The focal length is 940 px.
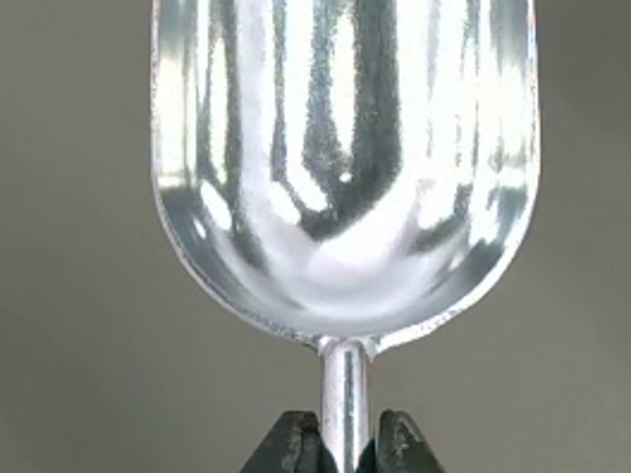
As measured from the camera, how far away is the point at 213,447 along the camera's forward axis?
0.410 meters

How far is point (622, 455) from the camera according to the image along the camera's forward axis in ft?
1.266

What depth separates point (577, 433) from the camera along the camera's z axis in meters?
0.390

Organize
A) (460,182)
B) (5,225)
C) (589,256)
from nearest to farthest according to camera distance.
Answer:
(460,182), (589,256), (5,225)

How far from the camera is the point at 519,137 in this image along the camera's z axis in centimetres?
13.8

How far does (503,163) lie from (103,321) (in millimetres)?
319

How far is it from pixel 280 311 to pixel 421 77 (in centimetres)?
3.8

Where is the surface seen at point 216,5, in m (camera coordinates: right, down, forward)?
(-0.014, -0.033, 0.137)

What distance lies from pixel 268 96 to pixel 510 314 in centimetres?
28.9

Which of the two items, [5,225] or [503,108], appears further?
[5,225]

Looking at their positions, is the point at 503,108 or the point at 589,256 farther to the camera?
the point at 589,256

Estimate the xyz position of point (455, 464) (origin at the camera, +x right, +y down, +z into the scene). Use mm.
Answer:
(60, 98, 395)

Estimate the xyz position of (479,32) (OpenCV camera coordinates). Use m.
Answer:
(0.024, -0.029, 0.136)

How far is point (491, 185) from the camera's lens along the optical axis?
13.6 centimetres

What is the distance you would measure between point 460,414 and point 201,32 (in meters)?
0.292

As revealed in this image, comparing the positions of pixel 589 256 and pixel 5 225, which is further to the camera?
pixel 5 225

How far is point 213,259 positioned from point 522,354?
28.7 cm

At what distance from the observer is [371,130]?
131 millimetres

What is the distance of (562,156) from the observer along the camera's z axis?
41.2 cm

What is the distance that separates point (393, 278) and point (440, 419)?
280 millimetres

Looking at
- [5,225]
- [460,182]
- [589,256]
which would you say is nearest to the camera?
[460,182]

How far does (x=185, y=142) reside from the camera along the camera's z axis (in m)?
0.137

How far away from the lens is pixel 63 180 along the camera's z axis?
0.442m
